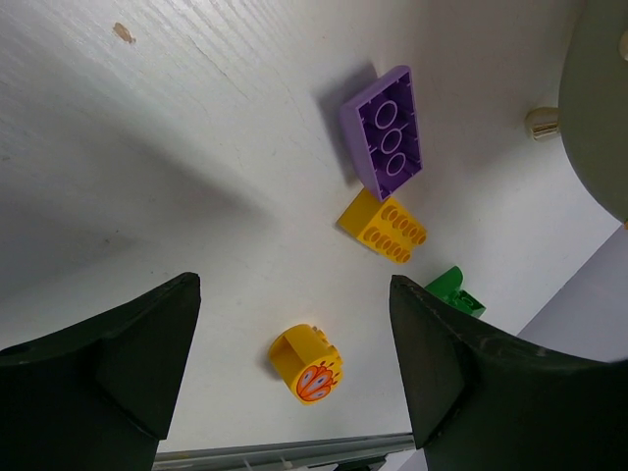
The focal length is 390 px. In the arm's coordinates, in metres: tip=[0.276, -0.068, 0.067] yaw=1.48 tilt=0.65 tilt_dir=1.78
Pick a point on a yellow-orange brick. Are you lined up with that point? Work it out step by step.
Yellow-orange brick: pixel (383, 225)
Spot straight below the gripper: (227, 213)
Gap right in the image ≈ 0.086 m
Gap up in the image ≈ -0.032 m
Image right, in the arm's axes = (cos(yaw), sin(yaw)) = (cos(1.48), sin(1.48)) = (0.091, 0.996)
Image up, in the arm's axes = (-sin(yaw), cos(yaw)) = (-0.996, 0.091)
Move = gap right × image right + gap up × image up = 0.086 × (0.091, 0.996) + (-0.032) × (-0.996, 0.091) = (0.040, 0.083) m
New position = tip + move = (0.276, -0.068) + (0.040, 0.083) = (0.316, 0.015) m
Length of the move = √(0.040² + 0.083²) = 0.092 m
Lined up (within 0.02 m)? 0.092 ≥ 0.02, so no
